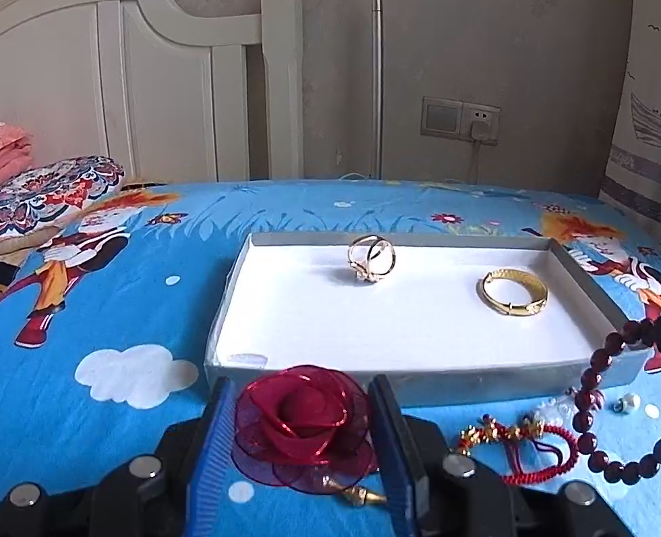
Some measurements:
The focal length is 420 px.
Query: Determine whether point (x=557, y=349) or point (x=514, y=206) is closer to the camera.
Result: point (x=557, y=349)
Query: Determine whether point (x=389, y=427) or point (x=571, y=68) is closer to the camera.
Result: point (x=389, y=427)
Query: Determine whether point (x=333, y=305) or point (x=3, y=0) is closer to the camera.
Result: point (x=333, y=305)
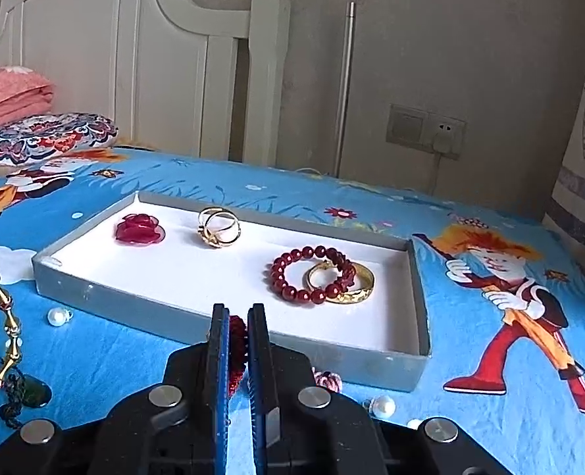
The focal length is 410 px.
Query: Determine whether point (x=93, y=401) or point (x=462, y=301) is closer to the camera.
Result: point (x=93, y=401)
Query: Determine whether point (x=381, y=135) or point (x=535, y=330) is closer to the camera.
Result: point (x=535, y=330)
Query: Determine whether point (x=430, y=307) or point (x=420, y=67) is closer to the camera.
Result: point (x=430, y=307)
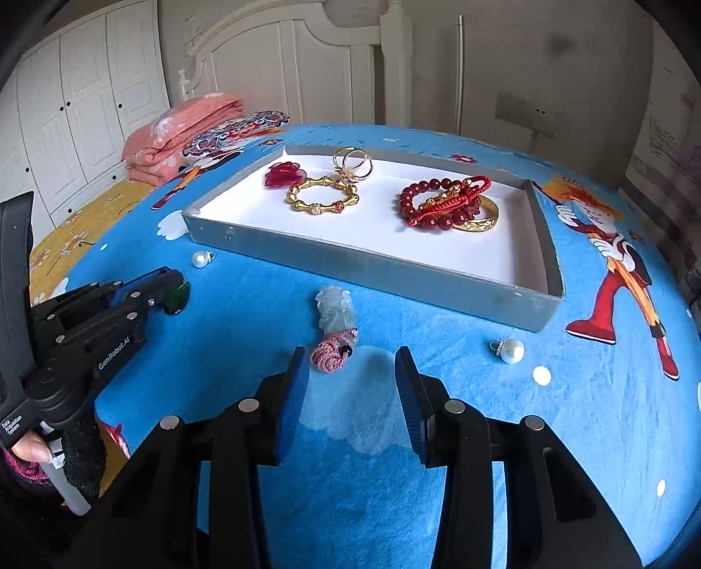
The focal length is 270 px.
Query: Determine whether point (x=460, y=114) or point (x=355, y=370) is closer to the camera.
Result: point (x=355, y=370)
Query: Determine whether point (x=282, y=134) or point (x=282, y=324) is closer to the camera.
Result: point (x=282, y=324)
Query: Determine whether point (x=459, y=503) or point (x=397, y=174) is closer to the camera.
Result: point (x=459, y=503)
